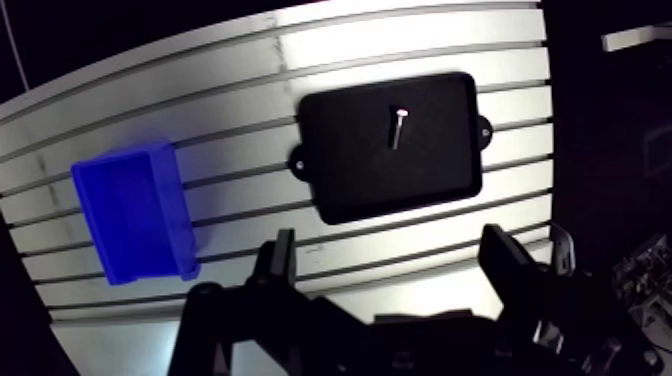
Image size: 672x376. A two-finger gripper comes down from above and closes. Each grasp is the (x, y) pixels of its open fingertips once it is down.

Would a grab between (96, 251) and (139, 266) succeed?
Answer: No

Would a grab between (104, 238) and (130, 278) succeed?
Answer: No

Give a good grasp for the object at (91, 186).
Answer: [[156, 222], [197, 210]]

